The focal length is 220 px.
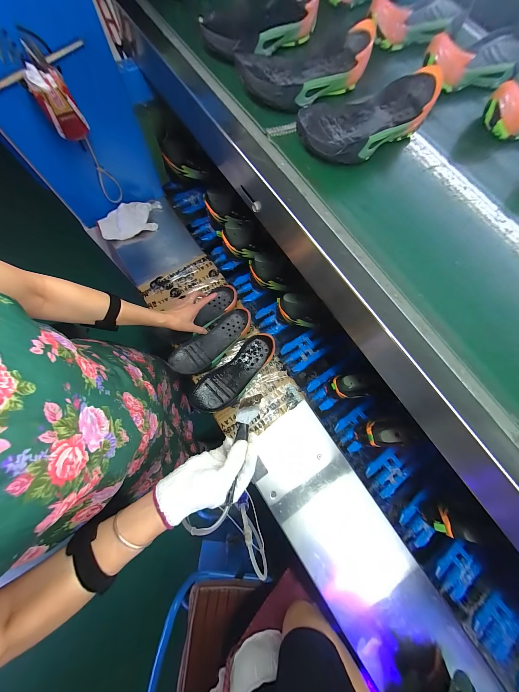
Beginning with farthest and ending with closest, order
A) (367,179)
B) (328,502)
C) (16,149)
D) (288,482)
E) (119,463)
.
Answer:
(328,502), (288,482), (16,149), (367,179), (119,463)

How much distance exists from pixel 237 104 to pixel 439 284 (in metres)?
0.455

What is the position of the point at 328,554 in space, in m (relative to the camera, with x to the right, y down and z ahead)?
(0.325, 0.989, 1.048)

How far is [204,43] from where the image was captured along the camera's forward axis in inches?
15.72

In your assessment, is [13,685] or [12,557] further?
[13,685]

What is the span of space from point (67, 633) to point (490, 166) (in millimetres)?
2596

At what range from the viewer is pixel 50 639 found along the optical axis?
1.197m

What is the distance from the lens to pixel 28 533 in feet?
0.546

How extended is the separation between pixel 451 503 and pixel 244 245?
95.3 cm

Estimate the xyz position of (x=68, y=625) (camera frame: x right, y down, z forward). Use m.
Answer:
(-1.087, 1.589, 1.256)

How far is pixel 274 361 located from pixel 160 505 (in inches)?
16.94

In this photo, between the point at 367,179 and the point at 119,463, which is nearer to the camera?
the point at 119,463

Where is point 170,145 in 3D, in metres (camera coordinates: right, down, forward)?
(-0.295, -0.664, 0.731)

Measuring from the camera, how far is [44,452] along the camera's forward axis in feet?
0.567

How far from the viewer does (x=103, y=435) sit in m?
0.235

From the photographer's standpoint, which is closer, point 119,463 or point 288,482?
point 119,463

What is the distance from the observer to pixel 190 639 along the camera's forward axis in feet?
2.304

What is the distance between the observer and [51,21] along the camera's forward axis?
0.418 m

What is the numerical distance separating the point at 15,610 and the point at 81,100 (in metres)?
0.962

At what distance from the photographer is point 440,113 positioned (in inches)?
16.68

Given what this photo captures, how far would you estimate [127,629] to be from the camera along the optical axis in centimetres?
119.8

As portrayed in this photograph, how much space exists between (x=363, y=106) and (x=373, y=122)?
0.030 metres

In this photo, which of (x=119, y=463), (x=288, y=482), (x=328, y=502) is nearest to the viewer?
(x=119, y=463)
